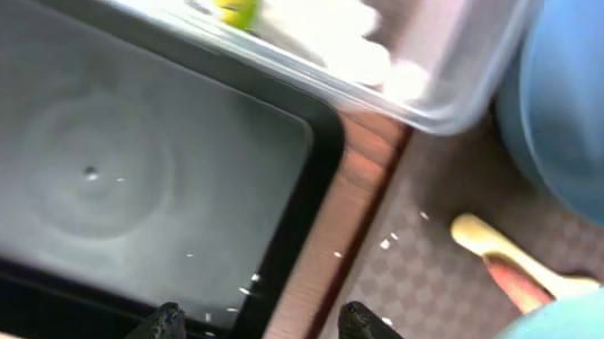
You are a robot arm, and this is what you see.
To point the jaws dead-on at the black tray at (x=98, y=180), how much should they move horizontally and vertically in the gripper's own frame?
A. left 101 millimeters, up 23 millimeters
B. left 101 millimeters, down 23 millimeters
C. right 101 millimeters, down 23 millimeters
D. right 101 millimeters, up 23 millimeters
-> B.
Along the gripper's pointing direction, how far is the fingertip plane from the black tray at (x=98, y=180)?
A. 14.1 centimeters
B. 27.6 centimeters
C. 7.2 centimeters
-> A.
